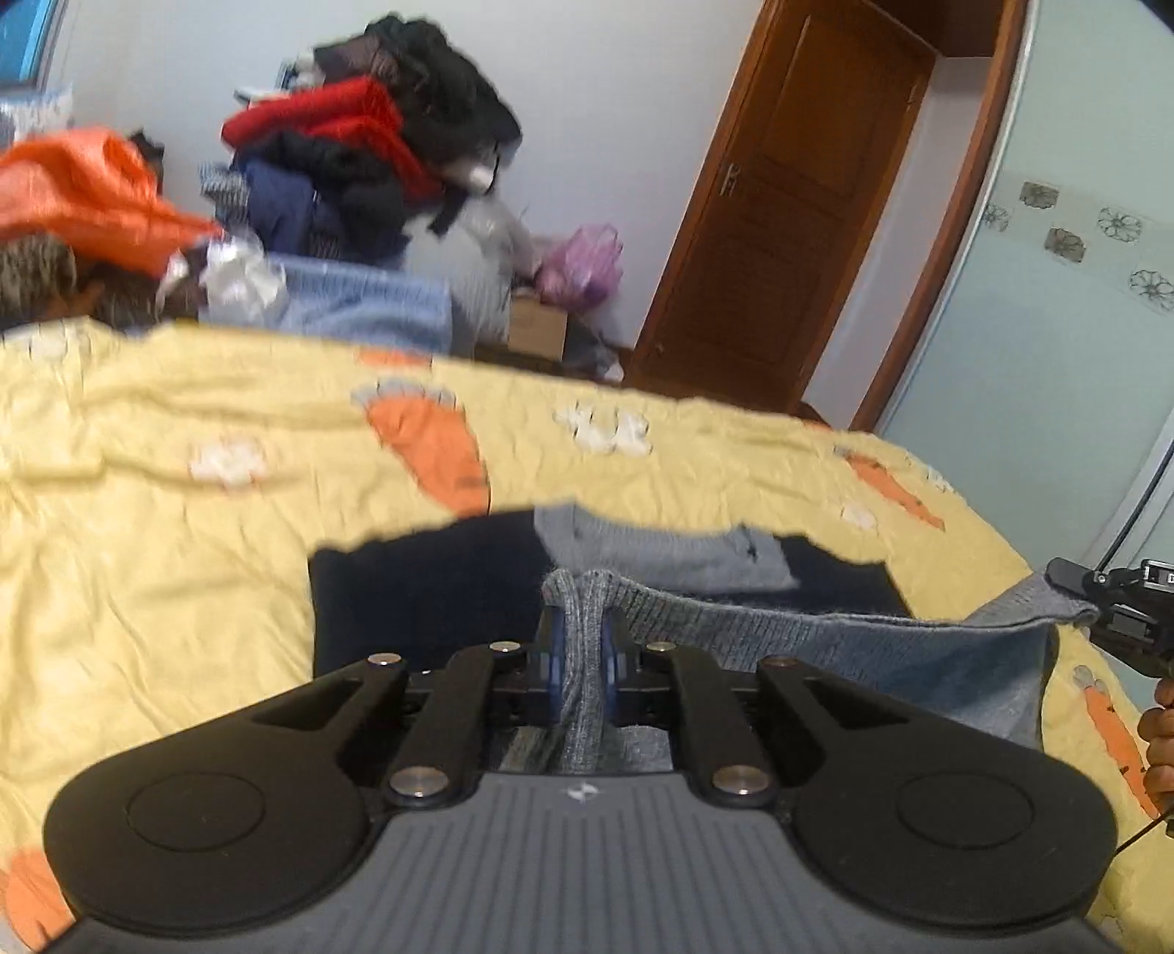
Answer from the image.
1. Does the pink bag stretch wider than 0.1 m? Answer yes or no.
Yes
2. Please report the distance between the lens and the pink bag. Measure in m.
About 1.8 m
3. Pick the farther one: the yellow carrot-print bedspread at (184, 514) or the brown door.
The brown door
